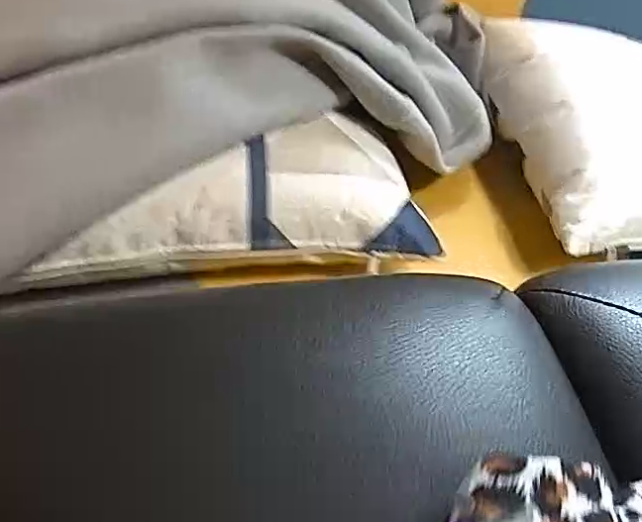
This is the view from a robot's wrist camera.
The surface at (311, 516) sits 145 millimetres from the camera.
The surface at (498, 121) sits 544 millimetres from the camera.
The surface at (388, 421) sits 168 millimetres from the camera.
The surface at (291, 98) sits 362 millimetres from the camera.
The surface at (44, 469) sits 148 millimetres from the camera.
The surface at (36, 58) sits 322 millimetres from the camera.
